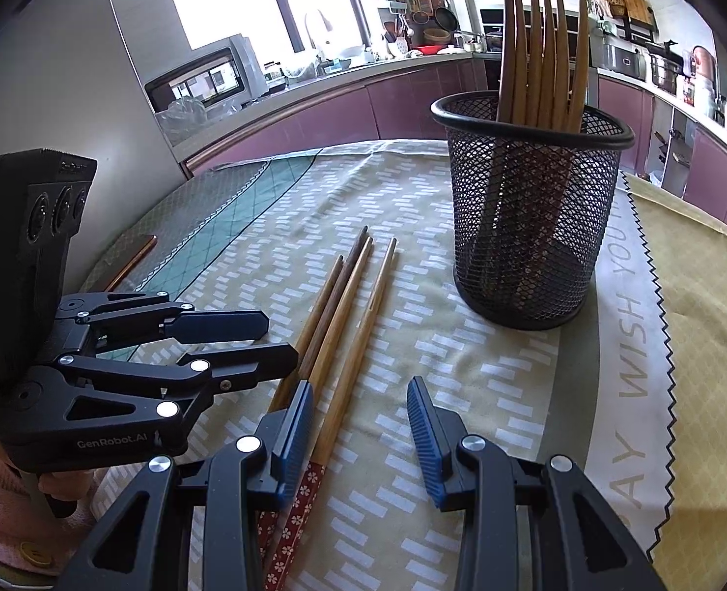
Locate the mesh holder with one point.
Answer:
(528, 209)

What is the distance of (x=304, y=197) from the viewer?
0.942 ft

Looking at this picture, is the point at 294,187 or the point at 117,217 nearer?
the point at 294,187

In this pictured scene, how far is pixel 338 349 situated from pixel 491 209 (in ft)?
0.323

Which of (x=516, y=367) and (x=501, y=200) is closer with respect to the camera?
(x=501, y=200)

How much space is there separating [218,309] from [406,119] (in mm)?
1300

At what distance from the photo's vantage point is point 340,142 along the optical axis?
0.912m

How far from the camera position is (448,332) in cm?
14.4

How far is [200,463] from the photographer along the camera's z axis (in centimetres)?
6.9

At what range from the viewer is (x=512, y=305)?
0.130 m

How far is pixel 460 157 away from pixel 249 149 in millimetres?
713

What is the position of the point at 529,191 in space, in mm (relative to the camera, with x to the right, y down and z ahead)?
(57, -37, 89)

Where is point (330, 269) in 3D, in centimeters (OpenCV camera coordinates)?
(-2.2, -1.7, 19.9)

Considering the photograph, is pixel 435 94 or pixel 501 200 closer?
pixel 501 200

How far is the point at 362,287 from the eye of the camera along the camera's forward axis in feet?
0.591

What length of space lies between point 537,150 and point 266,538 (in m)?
0.171

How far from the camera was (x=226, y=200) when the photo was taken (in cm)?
35.3

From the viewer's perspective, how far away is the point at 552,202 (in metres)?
0.088
